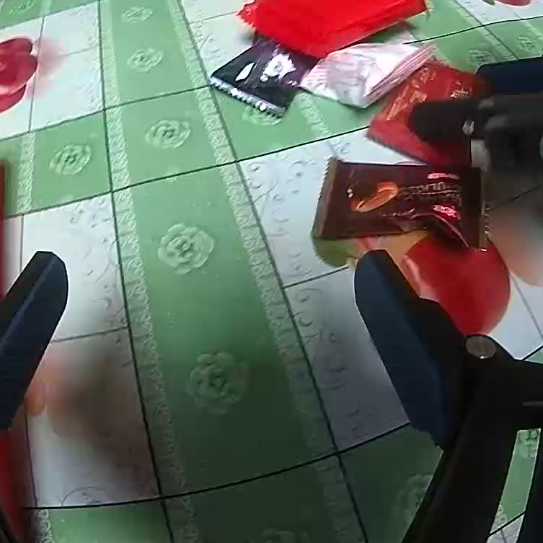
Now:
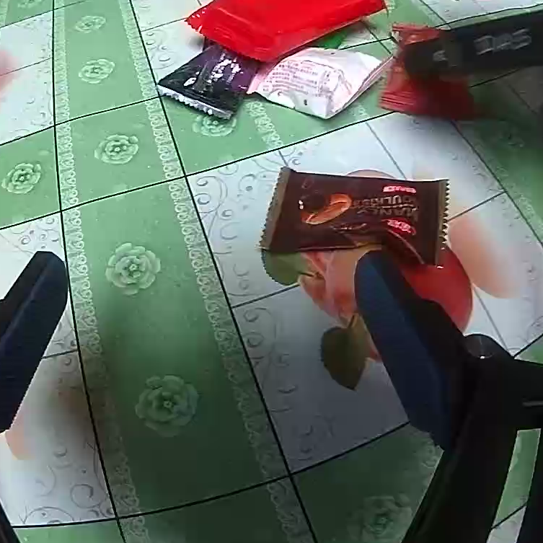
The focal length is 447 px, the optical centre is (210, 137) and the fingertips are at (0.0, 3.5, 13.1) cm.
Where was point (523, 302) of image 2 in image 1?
out of view
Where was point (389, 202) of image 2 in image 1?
[433, 188]
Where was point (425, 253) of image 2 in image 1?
[470, 237]
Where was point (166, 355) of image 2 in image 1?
[218, 333]
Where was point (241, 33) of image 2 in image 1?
[292, 30]
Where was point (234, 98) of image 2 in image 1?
[284, 91]
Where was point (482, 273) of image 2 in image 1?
[518, 262]
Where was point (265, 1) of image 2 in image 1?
[312, 0]
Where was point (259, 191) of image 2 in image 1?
[309, 178]
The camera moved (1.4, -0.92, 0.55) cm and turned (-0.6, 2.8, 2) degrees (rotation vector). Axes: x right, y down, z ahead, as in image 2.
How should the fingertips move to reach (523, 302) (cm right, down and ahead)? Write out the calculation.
Match in image 1: out of view, so can't triangulate
Depth ≈ 14.3 cm
Right of the camera ≈ 13.1 cm
Down from the camera ≈ 6.9 cm
Offset = (right, down, depth) − fingertips = (13.1, 6.9, 14.3) − (0.0, 3.5, 13.1) = (13.1, 3.4, 1.2) cm
Would the fingertips close on that exact spot? no
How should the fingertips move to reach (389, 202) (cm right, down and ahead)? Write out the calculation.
Match in image 1: (433, 188)
Lens distortion: large, but it has little effect on this depth
Without the rotation = (433, 188) rotated by (0.6, -2.8, -2) degrees = (408, 175)
Shift in y = 175 − 202 = -27 px
Pixels from centre = 175 − 137 = 38 px
Depth = (focal length × move down − pixels from centre × move ahead) / shift = (447 × (-0.92) − 38 × 0.55) / (-27) = (-411.24 − 20.9) / (-27) = -432.14 / (-27) = 16.0 cm
Right of the camera ≈ 6.9 cm
Down from the camera ≈ 2.5 cm
Offset = (right, down, depth) − fingertips = (6.9, 2.5, 16.0) − (0.0, 3.5, 13.1) = (6.9, -1.0, 2.9) cm
Would the fingertips close on that exact spot? no
